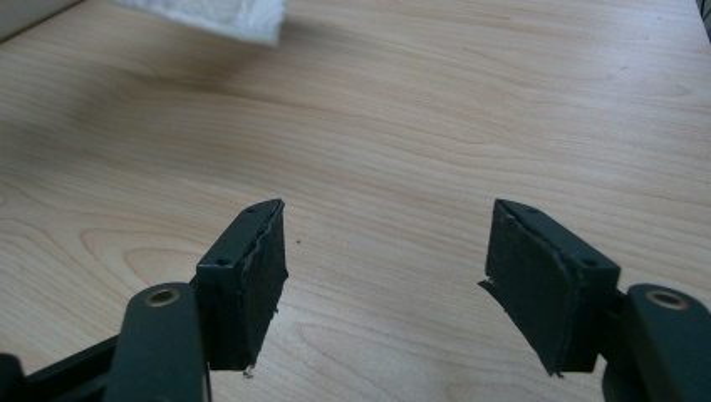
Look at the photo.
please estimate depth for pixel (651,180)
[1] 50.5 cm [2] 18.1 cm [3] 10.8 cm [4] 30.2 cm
2
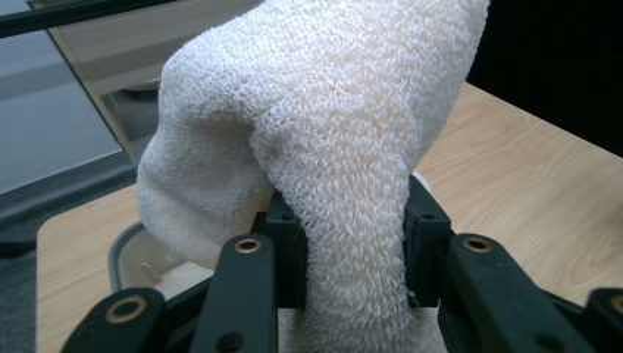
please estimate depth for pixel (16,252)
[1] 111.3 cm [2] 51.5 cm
1
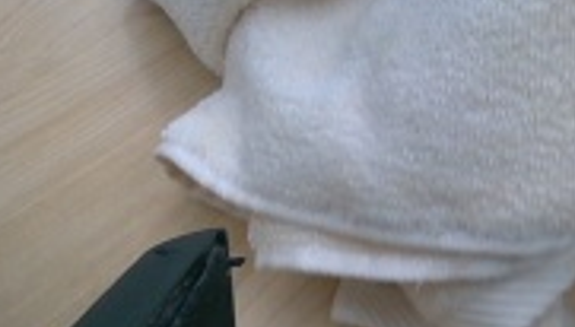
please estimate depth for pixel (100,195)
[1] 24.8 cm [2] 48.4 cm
1
